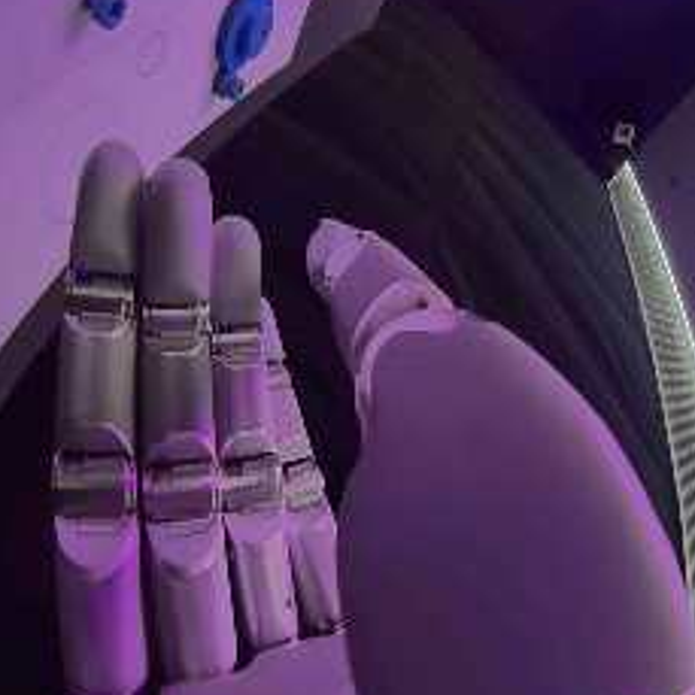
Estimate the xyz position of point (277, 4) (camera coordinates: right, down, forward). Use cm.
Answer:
(-6.6, -25.4, 32.9)

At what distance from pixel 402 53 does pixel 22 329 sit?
157.7cm

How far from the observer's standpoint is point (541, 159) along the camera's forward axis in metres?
1.838

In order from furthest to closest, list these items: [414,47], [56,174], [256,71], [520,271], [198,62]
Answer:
[414,47] → [520,271] → [256,71] → [198,62] → [56,174]

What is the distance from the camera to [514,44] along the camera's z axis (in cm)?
224.9

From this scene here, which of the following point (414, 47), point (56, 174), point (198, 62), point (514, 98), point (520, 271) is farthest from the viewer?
point (514, 98)

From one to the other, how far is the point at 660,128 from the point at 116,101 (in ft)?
11.030

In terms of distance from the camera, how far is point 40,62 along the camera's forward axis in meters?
0.128

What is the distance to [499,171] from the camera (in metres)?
1.447

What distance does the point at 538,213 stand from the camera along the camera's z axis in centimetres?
149.9

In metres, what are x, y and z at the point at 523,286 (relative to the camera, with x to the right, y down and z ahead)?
(0.540, -0.157, 1.185)

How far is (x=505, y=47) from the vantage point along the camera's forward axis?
2274 millimetres

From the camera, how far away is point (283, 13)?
355 mm

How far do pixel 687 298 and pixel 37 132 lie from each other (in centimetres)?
243.1

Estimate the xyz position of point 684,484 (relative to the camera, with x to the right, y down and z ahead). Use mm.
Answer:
(1420, 434, 1314)

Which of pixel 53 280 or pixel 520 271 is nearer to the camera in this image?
pixel 53 280

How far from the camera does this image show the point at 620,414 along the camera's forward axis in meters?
1.263

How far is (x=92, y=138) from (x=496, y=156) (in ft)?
5.137

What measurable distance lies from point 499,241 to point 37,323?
121.3 cm

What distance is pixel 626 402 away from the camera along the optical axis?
133.3 cm

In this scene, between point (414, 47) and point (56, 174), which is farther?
point (414, 47)

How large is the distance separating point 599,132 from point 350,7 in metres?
2.751
